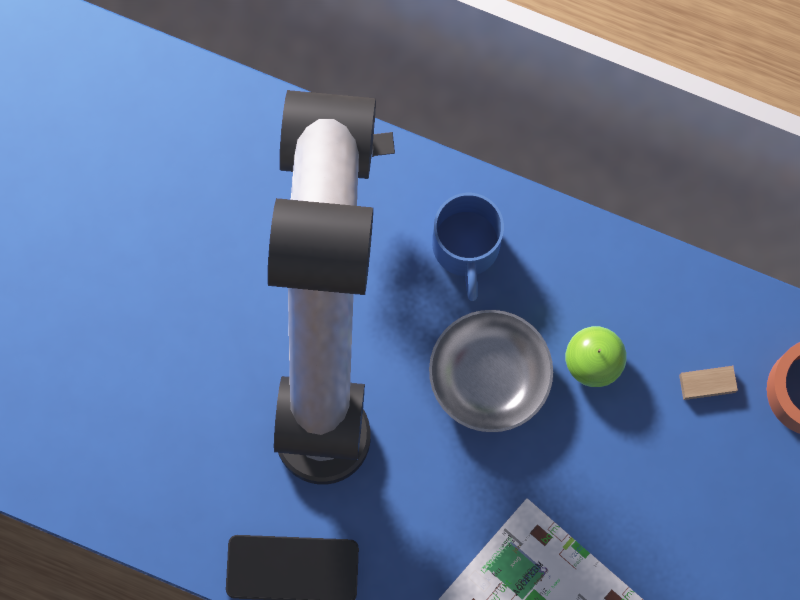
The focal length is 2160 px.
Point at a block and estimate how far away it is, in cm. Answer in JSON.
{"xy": [708, 382], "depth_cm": 237.0}
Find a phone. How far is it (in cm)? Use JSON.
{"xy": [291, 568], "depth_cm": 233.1}
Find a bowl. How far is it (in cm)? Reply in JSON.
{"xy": [491, 371], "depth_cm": 238.2}
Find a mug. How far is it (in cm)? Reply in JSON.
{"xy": [467, 237], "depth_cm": 241.3}
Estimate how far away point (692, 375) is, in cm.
237.1
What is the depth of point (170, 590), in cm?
297.1
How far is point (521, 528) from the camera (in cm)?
234.1
